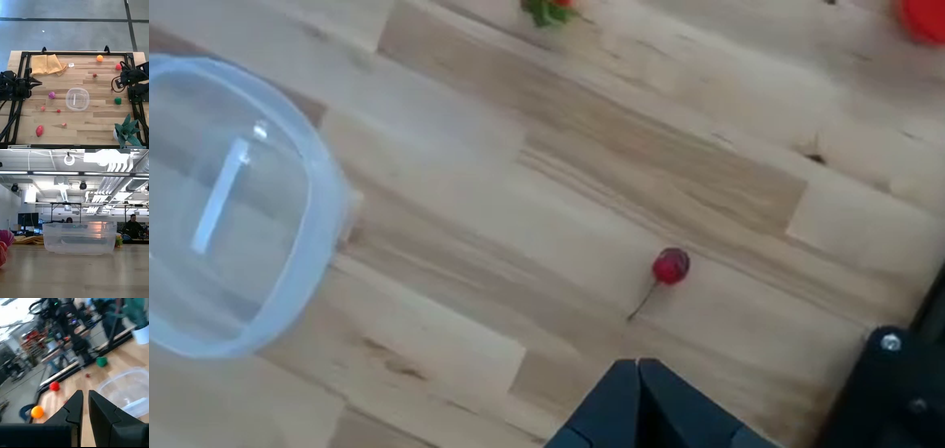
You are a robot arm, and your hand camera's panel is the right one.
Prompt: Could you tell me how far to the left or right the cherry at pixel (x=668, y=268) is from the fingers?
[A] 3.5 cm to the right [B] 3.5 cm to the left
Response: A

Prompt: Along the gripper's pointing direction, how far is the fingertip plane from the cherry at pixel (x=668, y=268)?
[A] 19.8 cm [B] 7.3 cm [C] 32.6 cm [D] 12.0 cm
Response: A

